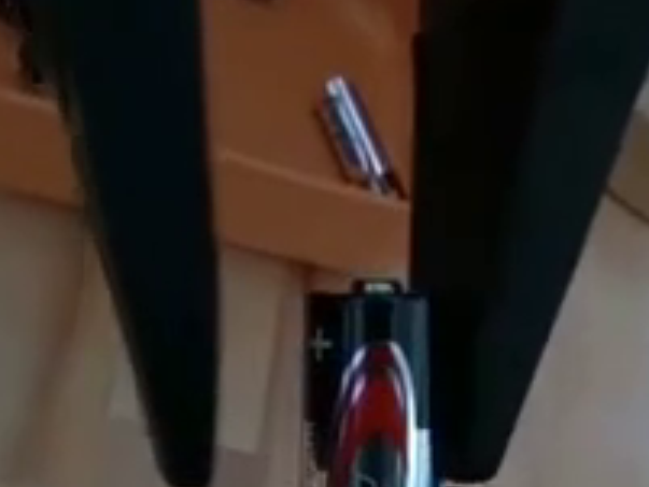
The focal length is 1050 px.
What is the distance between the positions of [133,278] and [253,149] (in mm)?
236

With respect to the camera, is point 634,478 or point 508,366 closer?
point 508,366

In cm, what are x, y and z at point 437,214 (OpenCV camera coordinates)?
(1.2, -0.3, 11.6)

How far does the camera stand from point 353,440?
0.10m

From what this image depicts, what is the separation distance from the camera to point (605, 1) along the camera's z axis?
0.10 metres

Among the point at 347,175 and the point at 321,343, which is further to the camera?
the point at 347,175

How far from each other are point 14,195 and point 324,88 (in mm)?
114

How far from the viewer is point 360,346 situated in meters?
0.10

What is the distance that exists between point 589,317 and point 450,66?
0.26 meters

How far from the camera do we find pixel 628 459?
33.8 cm

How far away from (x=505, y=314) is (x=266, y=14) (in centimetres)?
27.2

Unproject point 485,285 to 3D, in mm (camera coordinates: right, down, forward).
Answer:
(15, 4, 102)

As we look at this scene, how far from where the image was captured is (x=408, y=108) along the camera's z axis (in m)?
0.36

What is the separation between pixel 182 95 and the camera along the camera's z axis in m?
0.09

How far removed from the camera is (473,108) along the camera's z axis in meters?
0.11

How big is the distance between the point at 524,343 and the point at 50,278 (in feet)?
0.64

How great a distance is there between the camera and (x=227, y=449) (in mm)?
273

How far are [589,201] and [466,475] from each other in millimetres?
29

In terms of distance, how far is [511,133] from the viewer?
10.2 centimetres

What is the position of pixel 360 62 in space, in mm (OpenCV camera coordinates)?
(11, -60, 368)
